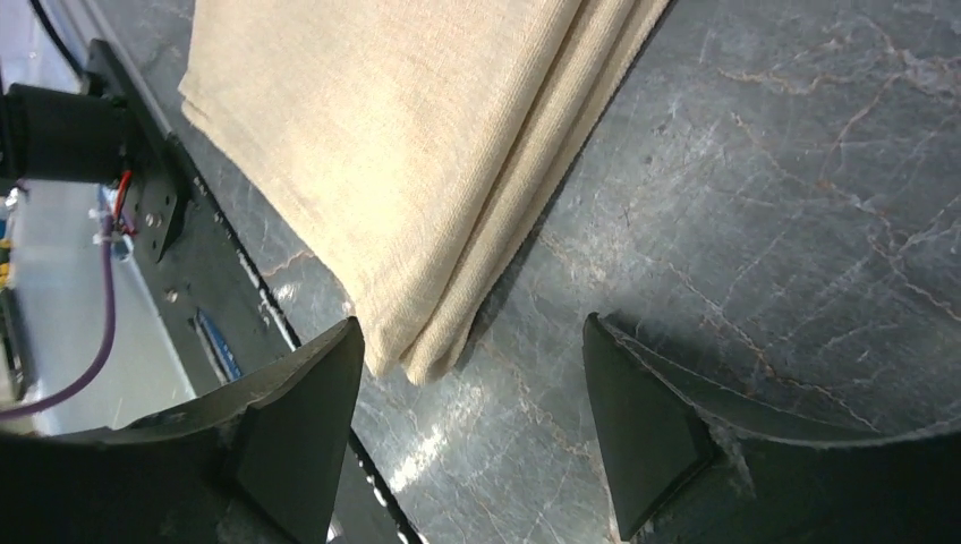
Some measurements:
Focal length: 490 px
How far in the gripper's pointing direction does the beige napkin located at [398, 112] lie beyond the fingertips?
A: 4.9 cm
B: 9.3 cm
B
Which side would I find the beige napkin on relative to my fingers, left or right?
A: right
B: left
B
